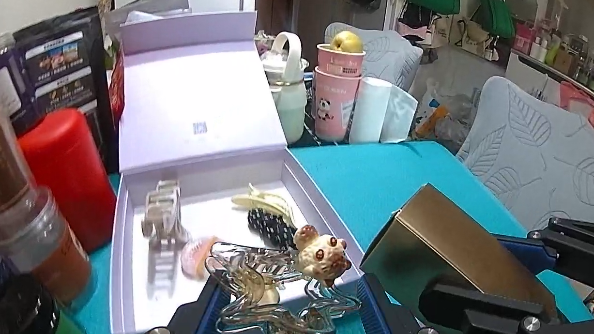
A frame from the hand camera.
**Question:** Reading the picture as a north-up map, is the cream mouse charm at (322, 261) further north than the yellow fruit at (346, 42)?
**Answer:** no

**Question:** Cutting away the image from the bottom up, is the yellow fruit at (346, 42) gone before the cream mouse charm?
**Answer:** no

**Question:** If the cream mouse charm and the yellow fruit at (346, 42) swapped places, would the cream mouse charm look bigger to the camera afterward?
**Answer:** no

